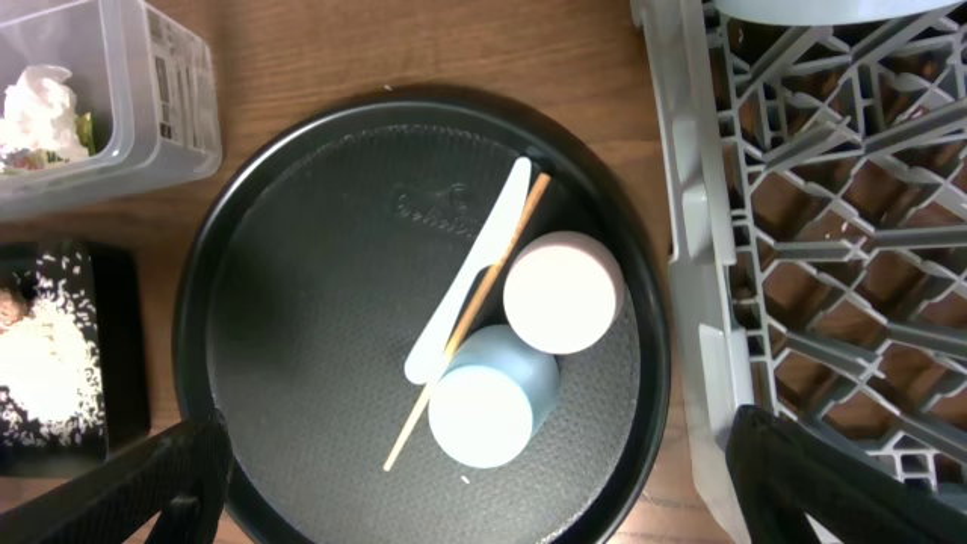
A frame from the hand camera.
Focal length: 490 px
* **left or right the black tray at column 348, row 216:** Left.
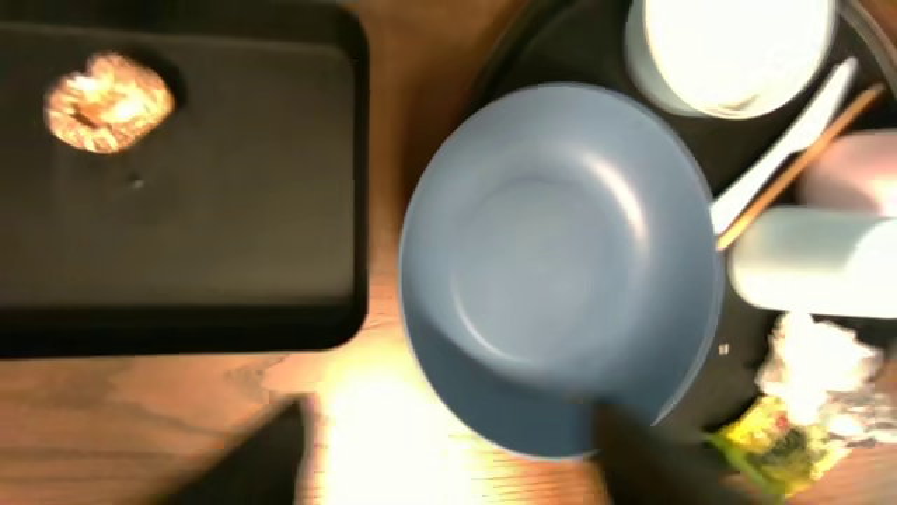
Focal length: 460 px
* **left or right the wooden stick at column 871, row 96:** Right.
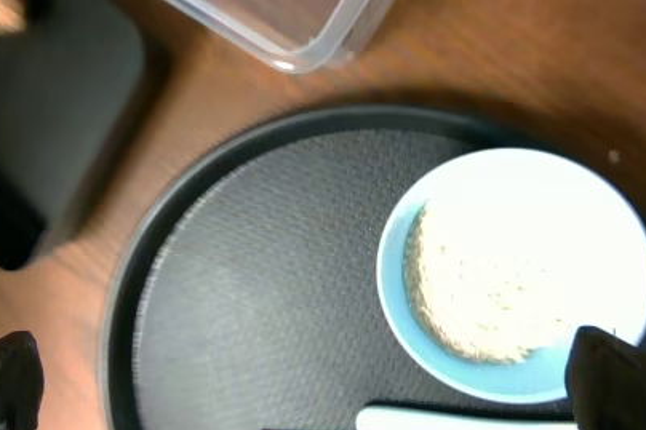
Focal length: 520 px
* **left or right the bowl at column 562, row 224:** Right.
